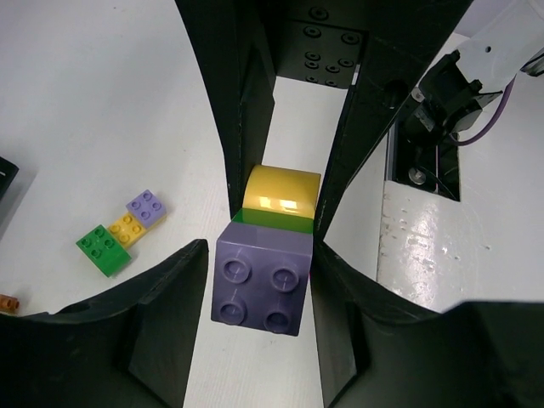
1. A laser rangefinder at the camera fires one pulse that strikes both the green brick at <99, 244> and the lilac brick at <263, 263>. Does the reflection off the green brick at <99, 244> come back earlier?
No.
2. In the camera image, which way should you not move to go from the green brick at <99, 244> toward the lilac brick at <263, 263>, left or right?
Left.
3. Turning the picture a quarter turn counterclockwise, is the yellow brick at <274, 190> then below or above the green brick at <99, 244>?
Above.
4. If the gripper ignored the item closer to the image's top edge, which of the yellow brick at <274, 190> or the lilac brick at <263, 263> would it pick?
The lilac brick.
